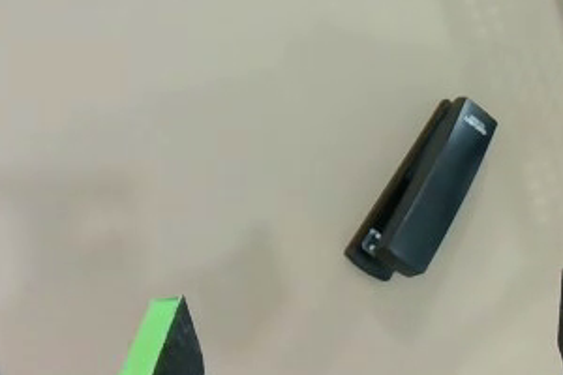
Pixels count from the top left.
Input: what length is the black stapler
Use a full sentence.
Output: The span of the black stapler along its longest direction is 120 millimeters.
